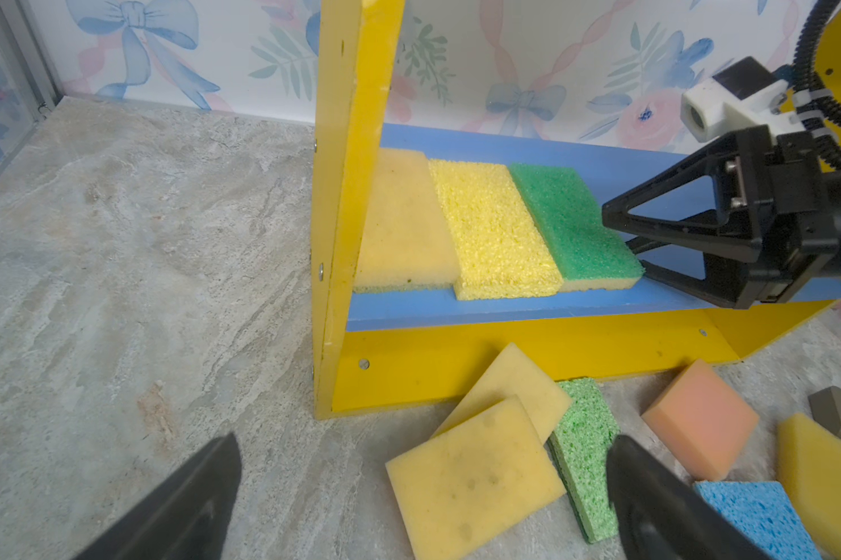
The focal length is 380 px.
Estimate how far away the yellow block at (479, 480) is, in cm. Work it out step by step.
Actual size: about 11.4 cm
Edges: (403, 521), (543, 447)
Size in pixels = sqrt((543 - 403)^2 + (521 - 447)^2) = 158 px
Distance from the camera = focal length * actual size / size in pixels = 380 * 11.4 / 158 = 27.4 cm
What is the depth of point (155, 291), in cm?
35.3
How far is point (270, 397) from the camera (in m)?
0.318
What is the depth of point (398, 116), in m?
0.635
